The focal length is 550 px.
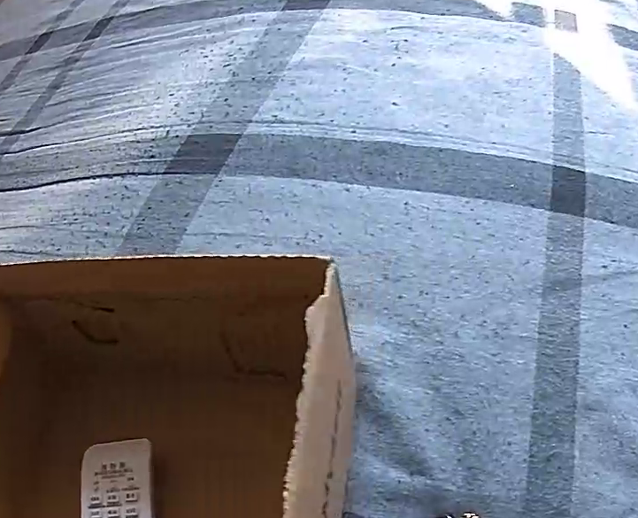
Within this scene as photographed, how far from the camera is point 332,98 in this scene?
1.656ft

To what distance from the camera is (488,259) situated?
0.37m

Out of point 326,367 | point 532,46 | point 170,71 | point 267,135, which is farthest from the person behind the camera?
point 170,71

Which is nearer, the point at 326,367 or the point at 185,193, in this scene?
the point at 326,367

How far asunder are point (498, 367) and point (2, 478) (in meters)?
0.32

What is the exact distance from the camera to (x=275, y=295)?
0.26m

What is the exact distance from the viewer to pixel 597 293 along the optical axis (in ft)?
1.11

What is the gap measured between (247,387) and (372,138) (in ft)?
0.80

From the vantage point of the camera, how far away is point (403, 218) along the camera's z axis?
39.9 cm

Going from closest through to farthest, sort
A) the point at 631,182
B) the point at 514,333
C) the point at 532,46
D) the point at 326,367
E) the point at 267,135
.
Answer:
the point at 326,367 < the point at 514,333 < the point at 631,182 < the point at 267,135 < the point at 532,46

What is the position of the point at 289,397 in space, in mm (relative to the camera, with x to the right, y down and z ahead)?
(-18, 82, 319)

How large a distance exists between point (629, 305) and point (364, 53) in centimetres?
36.9

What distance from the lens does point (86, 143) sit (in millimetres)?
536

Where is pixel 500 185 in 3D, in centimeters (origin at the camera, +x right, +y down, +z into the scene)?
(13.8, -6.2, 40.8)

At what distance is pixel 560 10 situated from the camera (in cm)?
57.6

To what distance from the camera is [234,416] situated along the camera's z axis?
31.6cm

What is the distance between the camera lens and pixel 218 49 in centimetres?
60.0

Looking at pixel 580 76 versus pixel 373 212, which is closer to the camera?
pixel 373 212

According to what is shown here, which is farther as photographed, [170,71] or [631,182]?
[170,71]

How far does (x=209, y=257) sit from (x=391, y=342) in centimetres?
13.9

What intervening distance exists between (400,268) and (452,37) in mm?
327

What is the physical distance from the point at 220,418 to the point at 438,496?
137mm

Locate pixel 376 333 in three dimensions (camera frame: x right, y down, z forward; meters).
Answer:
(0.036, 0.047, 0.340)
